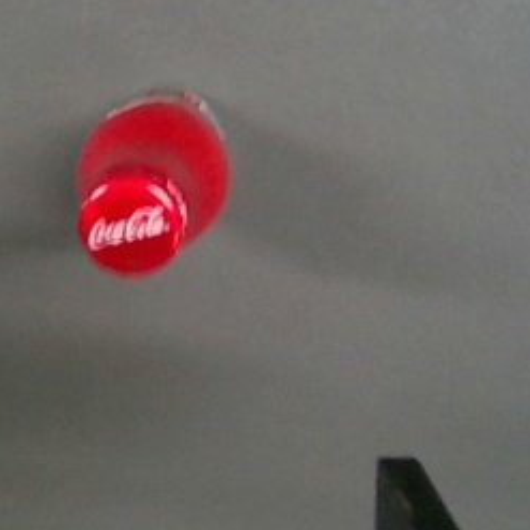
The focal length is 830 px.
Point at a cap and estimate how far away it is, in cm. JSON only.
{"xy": [131, 222], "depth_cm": 21.4}
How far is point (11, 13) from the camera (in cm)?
36.8
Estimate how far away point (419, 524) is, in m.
0.11
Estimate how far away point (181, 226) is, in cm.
21.8
